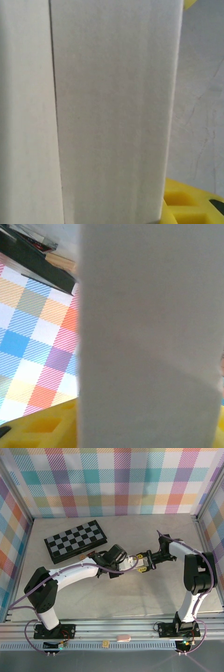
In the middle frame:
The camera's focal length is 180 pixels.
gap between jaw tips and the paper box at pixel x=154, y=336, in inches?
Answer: 2
